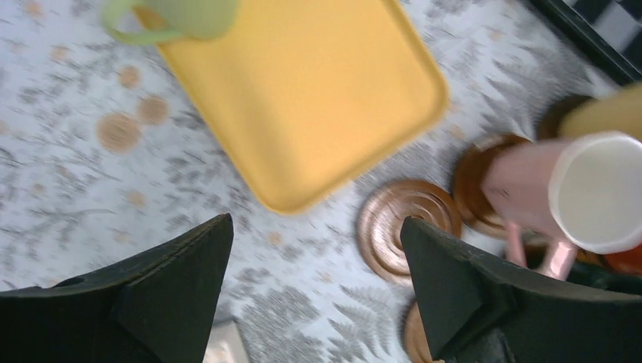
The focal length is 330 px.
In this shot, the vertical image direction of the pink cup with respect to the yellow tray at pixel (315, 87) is down.
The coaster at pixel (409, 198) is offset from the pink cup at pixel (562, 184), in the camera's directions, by 8.6 centimetres left, 1.4 centimetres down and 9.7 centimetres forward.
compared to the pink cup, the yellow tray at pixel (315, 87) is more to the left in this shot.
